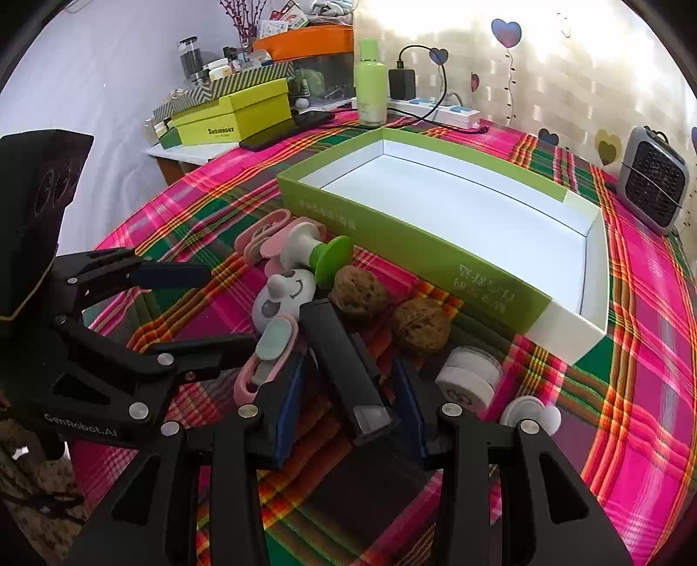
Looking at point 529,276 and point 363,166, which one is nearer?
point 529,276

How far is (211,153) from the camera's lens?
40.2cm

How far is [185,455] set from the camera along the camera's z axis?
5.6 centimetres

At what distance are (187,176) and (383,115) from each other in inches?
12.61

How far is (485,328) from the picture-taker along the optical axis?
13.1cm

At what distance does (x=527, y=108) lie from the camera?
1.104ft

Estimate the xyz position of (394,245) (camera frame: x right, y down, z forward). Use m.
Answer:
(0.028, -0.027, 0.154)

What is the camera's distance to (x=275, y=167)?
0.950 ft

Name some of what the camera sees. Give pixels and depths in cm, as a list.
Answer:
- black bar [340, 348]: 10.7 cm
- white jar [468, 375]: 9.4 cm

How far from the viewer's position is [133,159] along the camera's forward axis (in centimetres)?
69.0

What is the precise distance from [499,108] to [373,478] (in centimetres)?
60.9

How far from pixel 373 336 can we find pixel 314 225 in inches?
2.96

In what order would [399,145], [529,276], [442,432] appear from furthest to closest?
[399,145] → [529,276] → [442,432]

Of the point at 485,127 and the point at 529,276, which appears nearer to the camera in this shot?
the point at 529,276

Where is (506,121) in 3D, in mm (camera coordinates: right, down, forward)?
(325, -347, 391)

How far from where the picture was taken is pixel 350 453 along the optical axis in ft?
0.333

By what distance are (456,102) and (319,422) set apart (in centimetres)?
58.9

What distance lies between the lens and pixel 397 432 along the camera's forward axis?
0.106 meters
